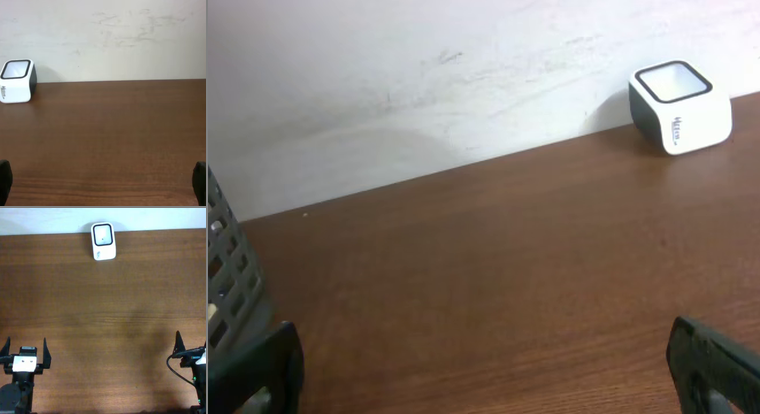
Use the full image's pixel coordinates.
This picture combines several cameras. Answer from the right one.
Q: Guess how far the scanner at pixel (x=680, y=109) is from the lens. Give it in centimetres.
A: 46.0 cm
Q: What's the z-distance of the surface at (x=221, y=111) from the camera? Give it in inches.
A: 23.5 in
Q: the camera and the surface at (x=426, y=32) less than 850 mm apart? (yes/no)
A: yes
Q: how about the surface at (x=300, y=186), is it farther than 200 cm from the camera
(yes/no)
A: no
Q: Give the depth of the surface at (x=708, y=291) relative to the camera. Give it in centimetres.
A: 29.3 cm
